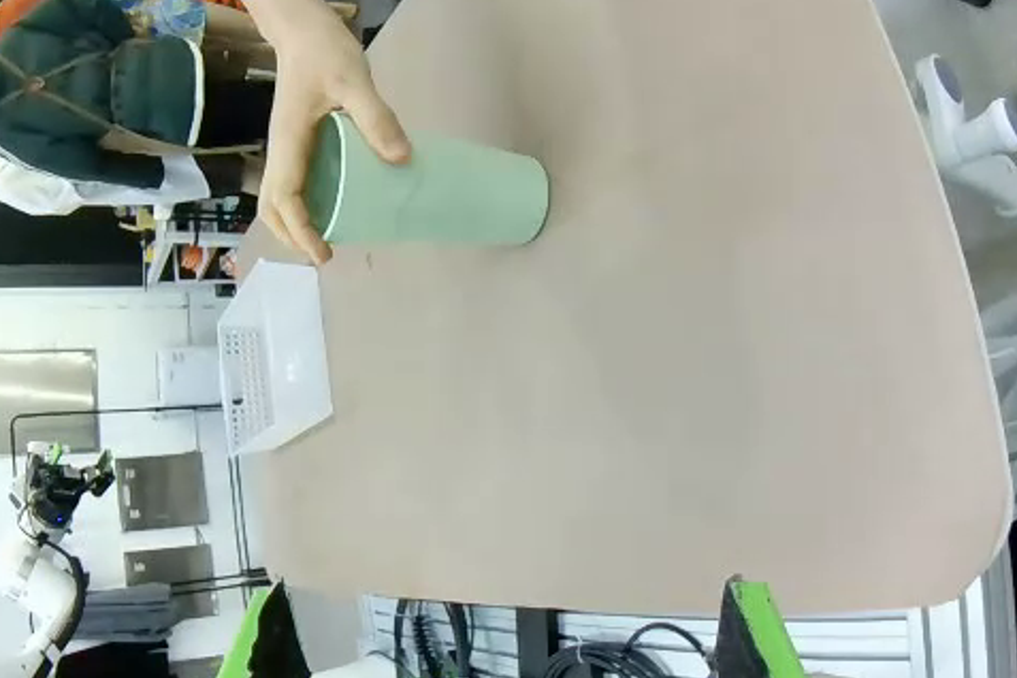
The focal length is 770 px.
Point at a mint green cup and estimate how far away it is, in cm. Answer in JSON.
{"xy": [442, 190], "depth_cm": 47.9}
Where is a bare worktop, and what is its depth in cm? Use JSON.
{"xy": [711, 303], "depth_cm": 42.1}
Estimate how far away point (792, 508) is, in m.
0.378
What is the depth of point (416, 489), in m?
0.736
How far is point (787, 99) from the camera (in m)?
0.367
